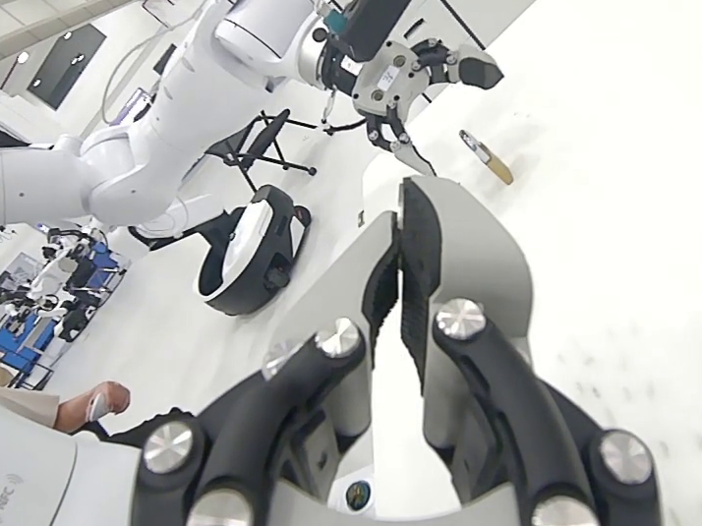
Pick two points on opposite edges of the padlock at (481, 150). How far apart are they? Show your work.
Actual span ≈ 6.8 cm
Edge pixels: (462, 131), (513, 182)
Apparent span = √((513 - 462)² + (182 - 131)²) = 72 px
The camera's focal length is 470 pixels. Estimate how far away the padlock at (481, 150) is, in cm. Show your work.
Distance = focal length · actual span / apparent span = 470 · 6.8 / 72 = 44.4 cm
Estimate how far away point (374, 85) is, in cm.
44.5
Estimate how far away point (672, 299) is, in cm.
26.0
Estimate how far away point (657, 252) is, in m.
0.29
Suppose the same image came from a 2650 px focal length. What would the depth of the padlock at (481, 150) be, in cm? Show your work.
Distance = focal length · actual span / apparent span = 2650 · 6.8 / 72 = 250.3 cm
